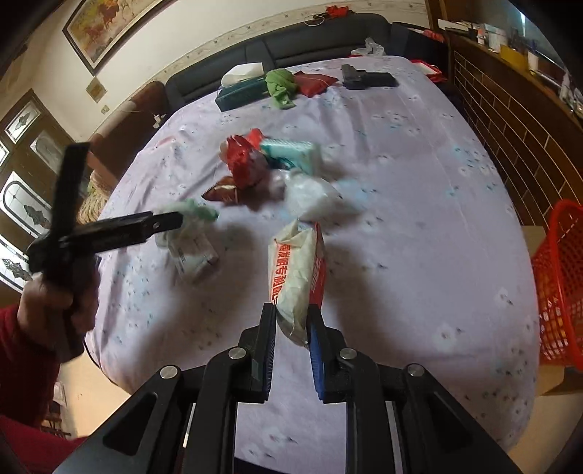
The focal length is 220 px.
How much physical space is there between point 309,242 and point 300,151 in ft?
0.428

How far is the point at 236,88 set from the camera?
0.439m

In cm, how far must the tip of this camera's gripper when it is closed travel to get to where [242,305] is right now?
10.3

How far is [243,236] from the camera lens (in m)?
0.262

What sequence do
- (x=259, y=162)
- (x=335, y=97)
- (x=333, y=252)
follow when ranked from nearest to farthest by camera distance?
(x=333, y=252), (x=259, y=162), (x=335, y=97)

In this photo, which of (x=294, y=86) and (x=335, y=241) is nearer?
(x=335, y=241)

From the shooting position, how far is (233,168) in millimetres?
235

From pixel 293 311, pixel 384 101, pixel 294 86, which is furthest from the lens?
pixel 294 86

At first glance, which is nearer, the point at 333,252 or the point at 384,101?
the point at 333,252

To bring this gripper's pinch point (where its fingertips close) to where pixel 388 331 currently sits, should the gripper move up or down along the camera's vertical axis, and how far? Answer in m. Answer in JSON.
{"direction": "down", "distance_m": 0.030}

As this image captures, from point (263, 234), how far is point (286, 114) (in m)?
0.278

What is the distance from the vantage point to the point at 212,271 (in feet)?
0.828

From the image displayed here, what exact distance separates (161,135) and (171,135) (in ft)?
0.338

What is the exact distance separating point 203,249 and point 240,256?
0.047 metres

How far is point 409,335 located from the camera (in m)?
0.155

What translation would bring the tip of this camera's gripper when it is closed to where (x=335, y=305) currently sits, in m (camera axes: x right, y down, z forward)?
(0.041, 0.011, 0.062)

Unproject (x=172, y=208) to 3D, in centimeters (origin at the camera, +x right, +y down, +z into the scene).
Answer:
(-12.8, -4.8, 22.3)

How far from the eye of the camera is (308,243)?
14.4cm

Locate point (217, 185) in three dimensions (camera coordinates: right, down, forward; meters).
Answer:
(-0.094, -0.088, 0.280)

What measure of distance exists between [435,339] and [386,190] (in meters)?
0.164

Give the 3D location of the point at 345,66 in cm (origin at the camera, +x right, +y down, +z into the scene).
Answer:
(14.5, -46.6, 40.6)

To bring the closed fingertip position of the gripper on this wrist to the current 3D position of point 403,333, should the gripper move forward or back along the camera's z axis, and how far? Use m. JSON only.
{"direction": "forward", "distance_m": 0.029}

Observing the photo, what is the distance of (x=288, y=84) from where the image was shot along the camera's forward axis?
390 mm

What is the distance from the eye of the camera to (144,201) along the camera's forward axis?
401 mm

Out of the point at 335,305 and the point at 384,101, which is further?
the point at 384,101

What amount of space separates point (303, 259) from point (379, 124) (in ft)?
0.934

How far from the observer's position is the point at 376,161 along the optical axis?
25.1cm
